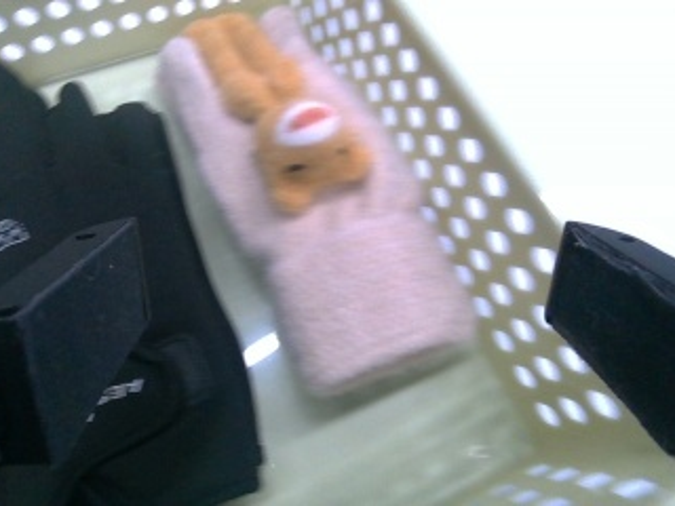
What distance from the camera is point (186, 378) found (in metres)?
0.154

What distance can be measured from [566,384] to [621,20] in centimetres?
26.4

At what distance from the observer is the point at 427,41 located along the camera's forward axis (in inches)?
6.62

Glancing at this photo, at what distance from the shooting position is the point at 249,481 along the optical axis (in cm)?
16.2

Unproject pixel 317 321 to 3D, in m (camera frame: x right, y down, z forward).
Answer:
(-0.008, 0.025, 0.169)

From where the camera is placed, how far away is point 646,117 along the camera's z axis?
0.883ft

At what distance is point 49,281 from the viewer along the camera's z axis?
0.068m

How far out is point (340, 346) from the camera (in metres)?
0.166

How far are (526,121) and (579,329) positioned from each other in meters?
0.201

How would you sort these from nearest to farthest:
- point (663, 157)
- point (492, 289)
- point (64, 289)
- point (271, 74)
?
point (64, 289) < point (492, 289) < point (271, 74) < point (663, 157)

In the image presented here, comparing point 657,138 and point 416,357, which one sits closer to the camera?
point 416,357

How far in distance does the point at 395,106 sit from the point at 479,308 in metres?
0.091

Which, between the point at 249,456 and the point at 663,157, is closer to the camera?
the point at 249,456

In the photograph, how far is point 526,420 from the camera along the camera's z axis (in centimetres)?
18.4

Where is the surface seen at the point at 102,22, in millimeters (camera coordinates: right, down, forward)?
(-120, -118, 227)

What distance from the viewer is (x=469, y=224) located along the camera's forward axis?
17.8cm

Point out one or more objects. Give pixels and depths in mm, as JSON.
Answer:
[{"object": "pink glove", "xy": [336, 243], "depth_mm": 173}, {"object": "black glove", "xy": [70, 211], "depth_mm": 181}]

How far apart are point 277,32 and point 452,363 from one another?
178 millimetres
